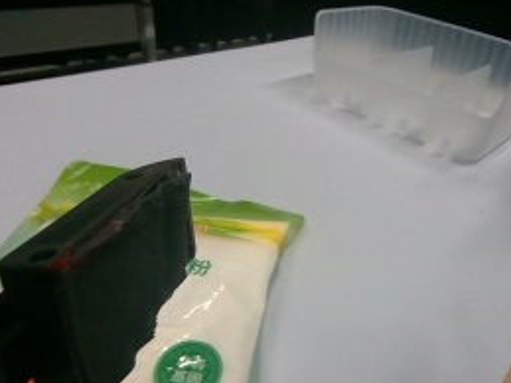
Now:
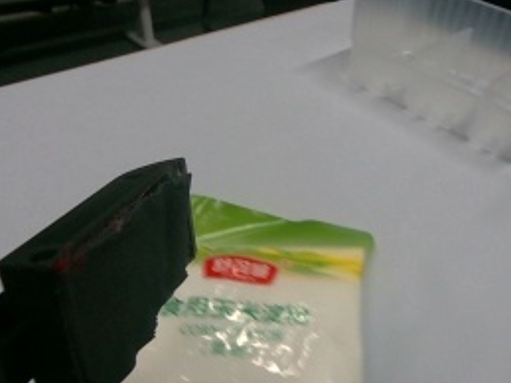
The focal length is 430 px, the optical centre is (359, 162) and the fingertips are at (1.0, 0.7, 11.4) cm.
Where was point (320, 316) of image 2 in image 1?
[225, 270]
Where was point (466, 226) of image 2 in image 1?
[406, 214]
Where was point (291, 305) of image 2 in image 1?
[196, 258]
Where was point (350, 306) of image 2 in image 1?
[259, 266]
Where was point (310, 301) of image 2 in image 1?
[217, 257]
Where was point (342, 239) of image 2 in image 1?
[270, 216]
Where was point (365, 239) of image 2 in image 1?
[295, 218]
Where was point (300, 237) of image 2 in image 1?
[227, 212]
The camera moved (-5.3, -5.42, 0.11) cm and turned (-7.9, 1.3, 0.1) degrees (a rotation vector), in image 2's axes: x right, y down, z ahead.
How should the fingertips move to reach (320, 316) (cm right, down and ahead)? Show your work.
Same point in image 1: (225, 270)
Lens distortion: small
Without the rotation = (225, 270) rotated by (7.9, -1.3, -0.1) degrees = (218, 209)
Parallax in y = 209 - 316 = -107 px
Pixels from centre = 209 - 162 = 47 px
Depth = (focal length · move down - pixels from centre · move ahead) / parallax = (430 · (-5.42) - 47 · 0.11) / (-107) = (-2330.6 - 5.17) / (-107) = -2335.77 / (-107) = 21.8 cm
Right of the camera = (x - centre x) · depth / focal length = (320 - 359) · 21.8 / 430 = -2.0 cm
Down from the camera = (y - centre y) · depth / focal length = (316 - 162) · 21.8 / 430 = 7.8 cm
From the fingertips = (right, down, depth) - fingertips = (-2.0, 7.8, 21.8) - (1.0, 0.7, 11.4) = (-3.0, 7.1, 10.4) cm
Between the fingers? no
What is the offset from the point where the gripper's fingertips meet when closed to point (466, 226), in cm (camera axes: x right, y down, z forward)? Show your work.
Same point in image 1: (406, 214)
Lens distortion: small
Without the rotation = (406, 214) rotated by (7.9, -1.3, -0.1) degrees = (396, 154)
Parallax in y = 154 - 226 = -72 px
Pixels from centre = 154 - 162 = -8 px
Depth = (focal length · move down - pixels from centre · move ahead) / parallax = (430 · (-5.42) - (-8) · 0.11) / (-72) = (-2330.6 - (-0.88)) / (-72) = -2329.72 / (-72) = 32.4 cm
Right of the camera = (x - centre x) · depth / focal length = (466 - 359) · 32.4 / 430 = 8.1 cm
Down from the camera = (y - centre y) · depth / focal length = (226 - 162) · 32.4 / 430 = 4.8 cm
From the fingertips = (right, down, depth) - fingertips = (8.1, 4.8, 32.4) - (1.0, 0.7, 11.4) = (7.1, 4.1, 21.0) cm
Between the fingers? no
